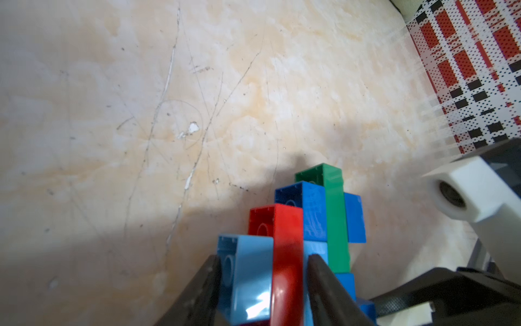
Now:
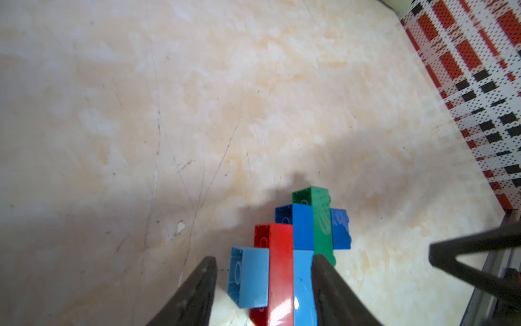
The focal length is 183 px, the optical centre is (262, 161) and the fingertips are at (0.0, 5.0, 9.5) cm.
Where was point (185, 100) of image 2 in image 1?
[208, 8]
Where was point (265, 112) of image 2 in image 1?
[286, 51]
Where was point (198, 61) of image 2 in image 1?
out of view
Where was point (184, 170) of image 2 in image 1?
[201, 73]
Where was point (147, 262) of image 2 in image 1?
[151, 151]
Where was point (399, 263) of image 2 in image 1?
[403, 232]
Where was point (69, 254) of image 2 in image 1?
[56, 113]
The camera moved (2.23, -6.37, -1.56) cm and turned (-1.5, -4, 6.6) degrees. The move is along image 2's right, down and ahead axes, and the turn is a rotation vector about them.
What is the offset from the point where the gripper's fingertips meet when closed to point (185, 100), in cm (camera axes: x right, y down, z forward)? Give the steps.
In image 1: (208, 8)
Lens distortion: small
Without the rotation = (208, 8) rotated by (1.5, 4, -6.6) degrees = (203, 10)
Parallax in y = 10 - 100 = -90 px
Pixels from centre = 10 - 161 = -151 px
Depth = (focal length * move down - pixels from centre * move ahead) / parallax = (183 * (-6.37) - (-151) * (-1.56)) / (-90) = (-1165.71 - 235.56) / (-90) = -1401.27 / (-90) = 15.6 cm
Right of the camera ~ -6.6 cm
Down from the camera ~ -4.9 cm
Offset = (right, down, depth) - fingertips = (-6.6, -4.9, 15.6) - (0.0, 5.0, 9.5) = (-6.6, -9.9, 6.1) cm
Would closing now pinch that exact spot? no
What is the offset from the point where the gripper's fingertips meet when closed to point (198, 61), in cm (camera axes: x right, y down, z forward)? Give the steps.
In image 1: out of view, so can't triangulate
Estimated depth ~ 18.3 cm
Right of the camera ~ -6.4 cm
Down from the camera ~ -9.4 cm
Offset = (right, down, depth) - fingertips = (-6.4, -9.4, 18.3) - (0.0, 5.0, 9.5) = (-6.4, -14.4, 8.8) cm
Would closing now pinch that exact spot? no
